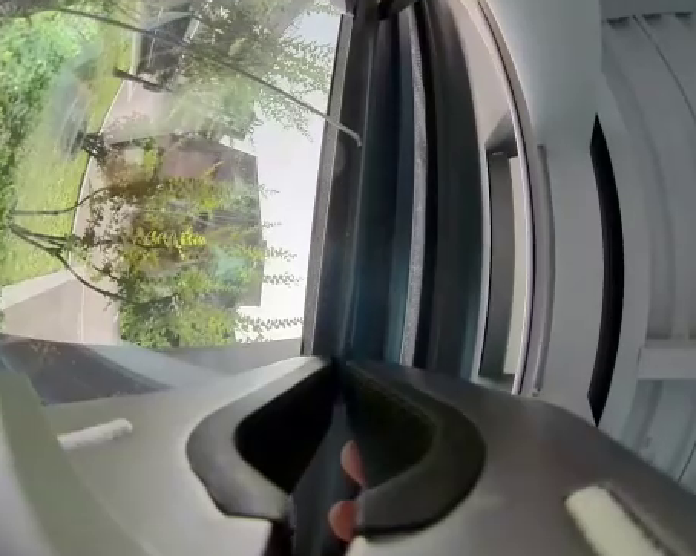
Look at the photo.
Q1. What's nearer the camera in this picture, pixel (x=525, y=77) or pixel (x=499, y=259)? Reply in plain English.
A1. Pixel (x=525, y=77) is nearer.

Q2. How far from the camera would you say pixel (x=546, y=261) is? Reply in plain English.
A2. Maybe 201 mm.

Q3. From where the camera is, is pixel (x=531, y=176) the more distant one compared to pixel (x=500, y=282)? Answer yes or no.
A3. no

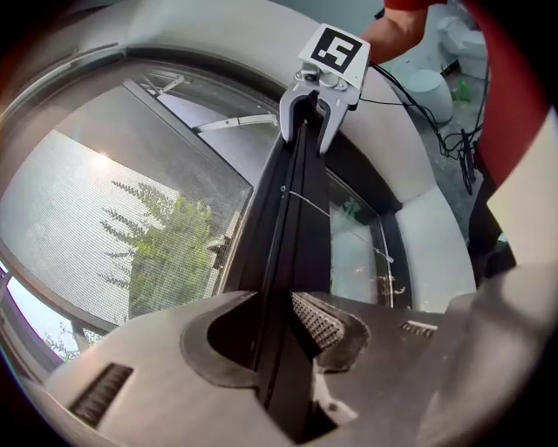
Q4. What's nearer the camera in this picture, pixel (x=191, y=215) or pixel (x=258, y=101)? Reply in plain English.
A4. Pixel (x=258, y=101) is nearer.

Q5. How far from the camera would you say pixel (x=169, y=189) is? Reply in plain English.
A5. Maybe 362 mm.

Q6. From where the camera is, is pixel (x=231, y=142) the more distant one compared to pixel (x=348, y=220)? Answer yes or no.
A6. no

